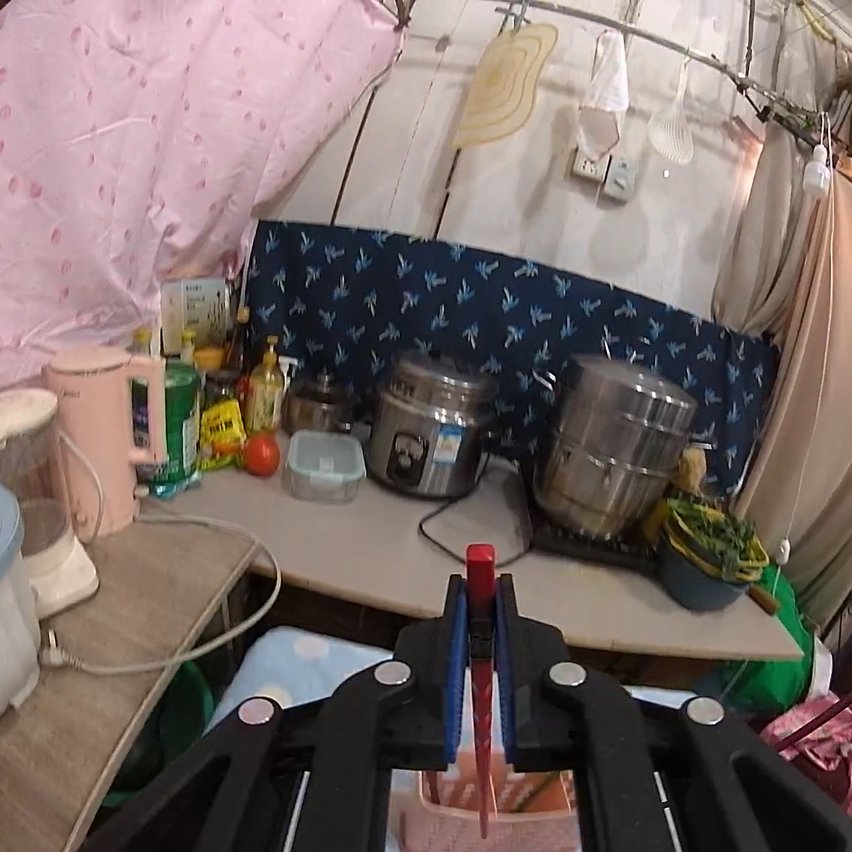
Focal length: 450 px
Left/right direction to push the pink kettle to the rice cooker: right.
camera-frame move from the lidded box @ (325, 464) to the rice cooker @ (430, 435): 19 centimeters right, 5 centimeters up and 5 centimeters forward
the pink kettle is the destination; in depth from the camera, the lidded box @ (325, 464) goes closer
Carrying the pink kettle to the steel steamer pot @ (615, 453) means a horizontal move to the right in the frame.
